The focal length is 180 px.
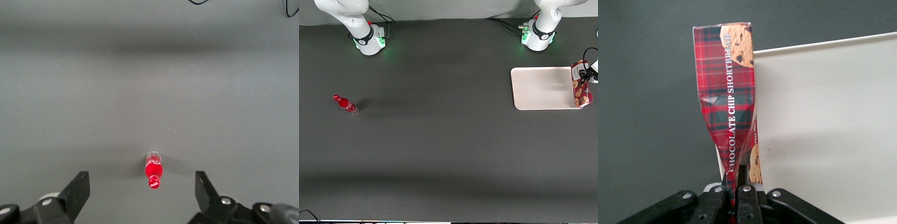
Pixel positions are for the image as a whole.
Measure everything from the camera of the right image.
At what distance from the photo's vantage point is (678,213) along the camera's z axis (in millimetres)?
99

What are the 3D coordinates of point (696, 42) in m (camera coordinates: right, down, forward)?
(-0.037, -0.052, 0.129)

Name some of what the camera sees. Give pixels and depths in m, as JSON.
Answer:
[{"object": "pale tray", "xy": [827, 131], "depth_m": 0.243}, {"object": "red cookie box", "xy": [729, 100], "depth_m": 0.129}]

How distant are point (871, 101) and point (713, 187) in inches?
9.04

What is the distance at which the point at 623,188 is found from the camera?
25.7 cm

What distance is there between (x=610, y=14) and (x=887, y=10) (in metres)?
0.347

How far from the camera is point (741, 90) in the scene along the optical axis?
130 mm

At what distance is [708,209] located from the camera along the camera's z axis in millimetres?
89

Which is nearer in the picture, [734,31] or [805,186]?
[734,31]

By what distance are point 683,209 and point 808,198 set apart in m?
0.206

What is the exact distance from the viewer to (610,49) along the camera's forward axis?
0.761 feet

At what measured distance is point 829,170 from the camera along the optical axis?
250 millimetres

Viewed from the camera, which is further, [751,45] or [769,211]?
[751,45]

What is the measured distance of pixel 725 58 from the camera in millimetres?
129

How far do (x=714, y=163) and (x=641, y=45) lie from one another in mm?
182

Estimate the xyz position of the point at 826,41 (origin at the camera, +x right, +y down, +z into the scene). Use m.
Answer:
(0.099, -0.093, 0.231)

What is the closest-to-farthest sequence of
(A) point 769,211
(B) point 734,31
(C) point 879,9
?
(A) point 769,211 < (B) point 734,31 < (C) point 879,9

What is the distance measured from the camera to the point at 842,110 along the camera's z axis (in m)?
0.240
